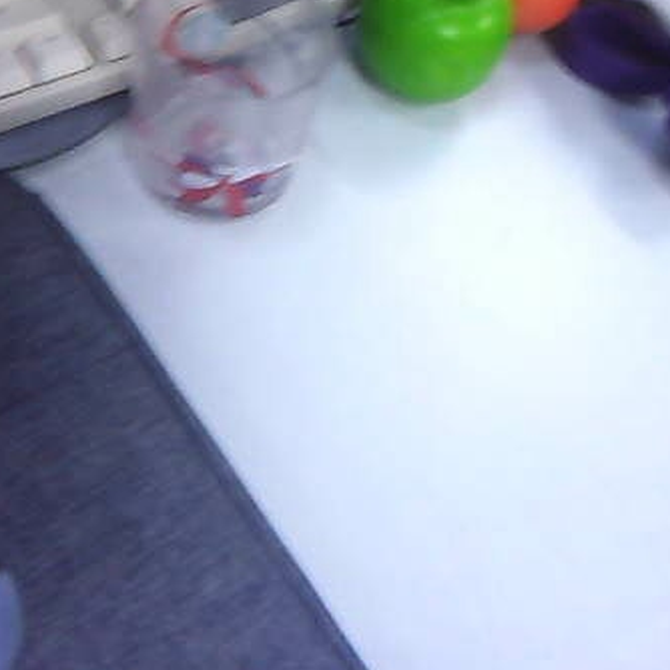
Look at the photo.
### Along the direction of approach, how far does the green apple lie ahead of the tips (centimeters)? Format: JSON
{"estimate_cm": 36.9}

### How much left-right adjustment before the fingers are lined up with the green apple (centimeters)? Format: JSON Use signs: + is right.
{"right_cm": 0.3}

